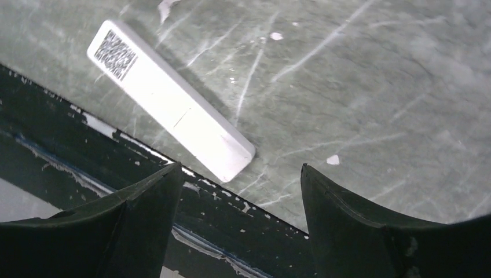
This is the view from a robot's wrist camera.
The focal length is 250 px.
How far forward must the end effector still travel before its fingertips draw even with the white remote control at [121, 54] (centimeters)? 8.3 cm
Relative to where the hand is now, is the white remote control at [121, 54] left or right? Left
